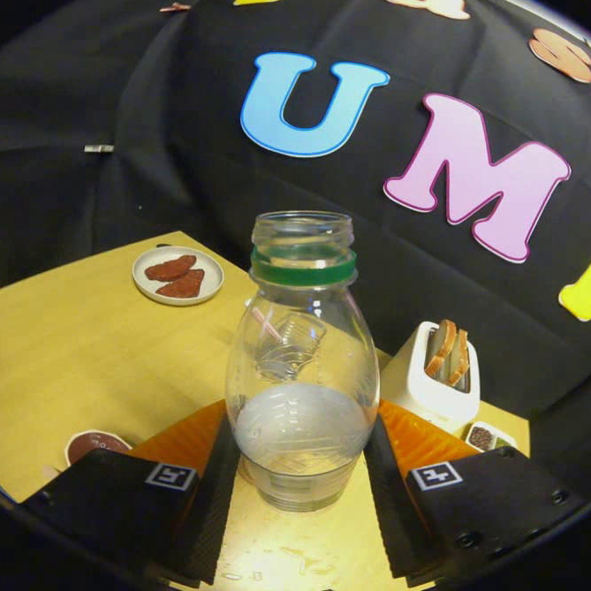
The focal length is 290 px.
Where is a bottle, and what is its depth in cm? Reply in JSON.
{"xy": [303, 373], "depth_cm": 8.9}
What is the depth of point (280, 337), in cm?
8.9
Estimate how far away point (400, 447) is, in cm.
8.9
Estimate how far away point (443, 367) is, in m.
0.373
